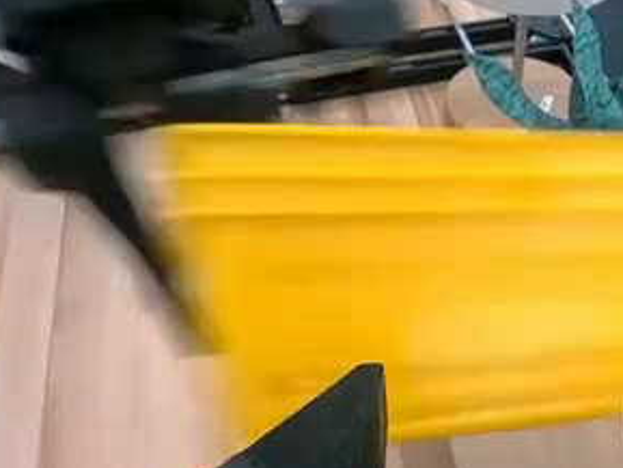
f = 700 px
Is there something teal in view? Yes, there is something teal at the top right.
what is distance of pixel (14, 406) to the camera 569 mm.
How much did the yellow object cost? Can't tell from the photo
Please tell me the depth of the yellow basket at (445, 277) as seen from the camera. Close to 171 mm.
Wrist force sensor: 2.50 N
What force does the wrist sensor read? The wrist force sensor reads 2.50 N.
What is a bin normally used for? Holding or storing things
